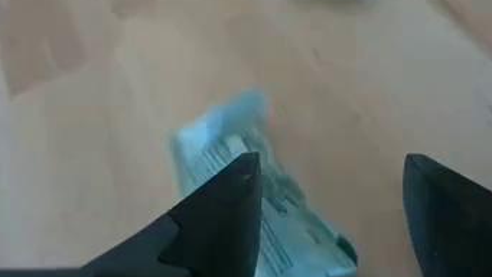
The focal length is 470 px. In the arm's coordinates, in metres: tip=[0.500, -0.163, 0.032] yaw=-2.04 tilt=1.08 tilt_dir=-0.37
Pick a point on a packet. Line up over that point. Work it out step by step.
Packet: pixel (204, 149)
Going straight down, the gripper lands at: (338, 193)
Offset right in the picture ≈ -0.035 m
Offset up in the picture ≈ 0.013 m
Picture right, in the arm's axes = (cos(yaw), sin(yaw)) = (cos(-2.04), sin(-2.04)) = (-0.452, -0.892)
Picture up, in the arm's axes = (-sin(yaw), cos(yaw)) = (0.892, -0.452)
Move = offset right × picture right + offset up × picture up = -0.035 × (-0.452, -0.892) + 0.013 × (0.892, -0.452) = (0.027, 0.025) m
Goal = tip + move = (0.500, -0.163) + (0.027, 0.025) = (0.527, -0.138) m
Distance to move = √(0.027² + 0.025²) = 0.037 m
Lined up already (within 0.02 m)? 0.037 ≥ 0.02, so no
